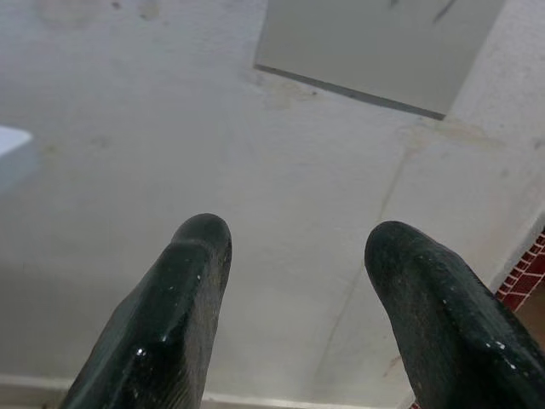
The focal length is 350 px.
Query: Compared with the spot at pixel [300, 279], is the spot at pixel [335, 164] closer to the camera?
A: No B: Yes
Result: B
Query: Please give distance of the spot at pixel [300, 279] from the spot at pixel [335, 164].
A: 36.1 cm B: 23.7 cm
Result: B
Query: Say the depth of the spot at pixel [504, 244].
A: 66.1 cm B: 21.1 cm C: 37.4 cm
Result: A
Query: Depth to the spot at pixel [272, 219], please.
A: 116.8 cm B: 29.0 cm C: 58.2 cm D: 234.6 cm
Result: C
Query: Check whether the distance from the camera to the spot at pixel [413, 103] is below 81 cm.
A: No B: Yes
Result: B
